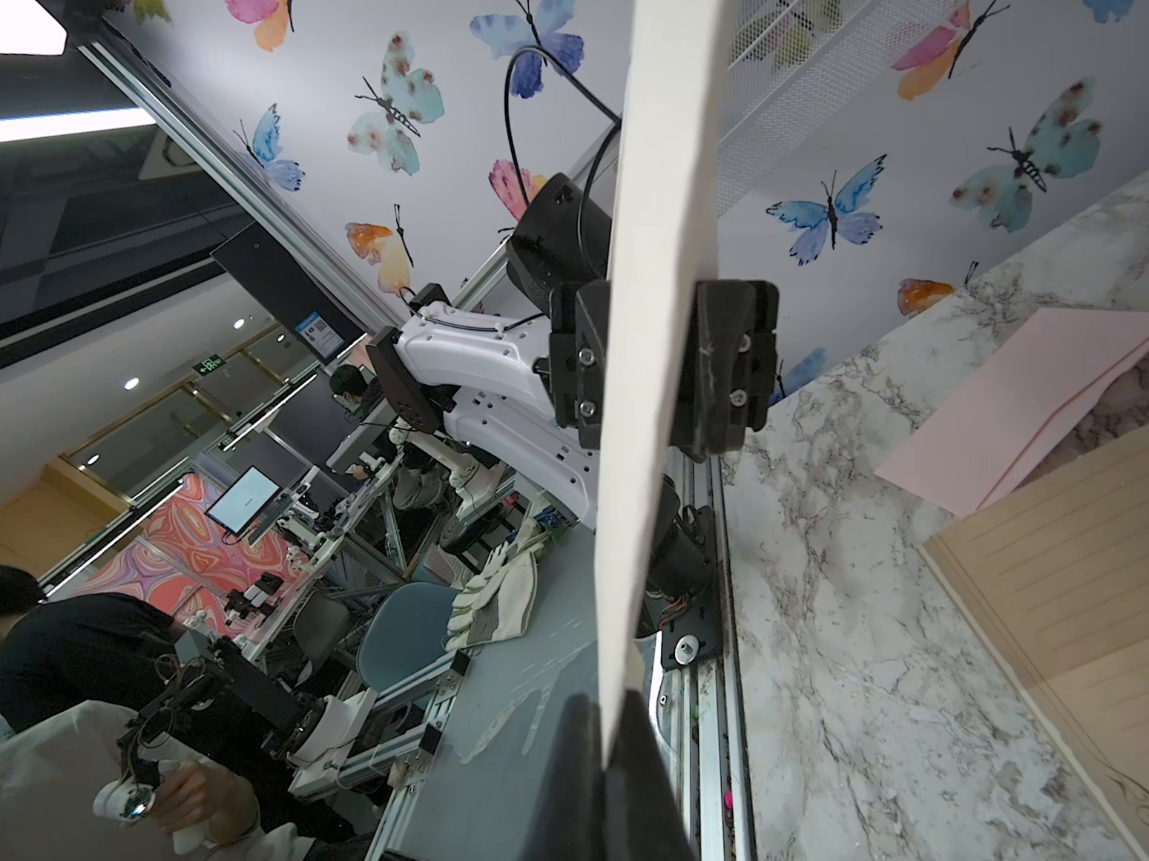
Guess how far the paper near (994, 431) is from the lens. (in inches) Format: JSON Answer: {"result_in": 17.2}
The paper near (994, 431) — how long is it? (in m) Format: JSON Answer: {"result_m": 0.219}
